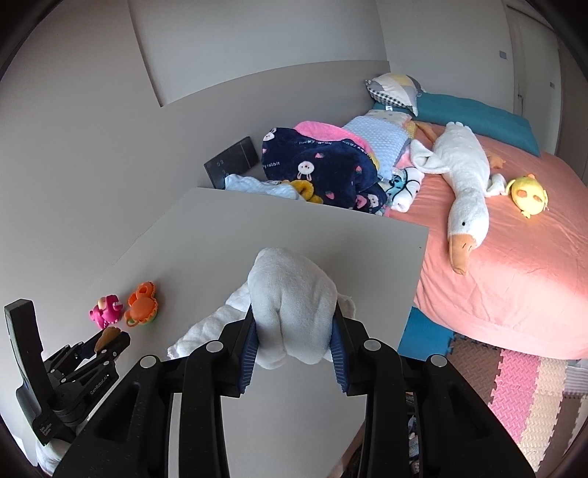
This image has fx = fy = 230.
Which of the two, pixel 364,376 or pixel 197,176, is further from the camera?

Pixel 197,176

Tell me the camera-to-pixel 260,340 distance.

10.2 centimeters

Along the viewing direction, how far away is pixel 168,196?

44.3 centimeters

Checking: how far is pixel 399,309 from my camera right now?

19.4 centimeters

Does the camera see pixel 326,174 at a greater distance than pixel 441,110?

No

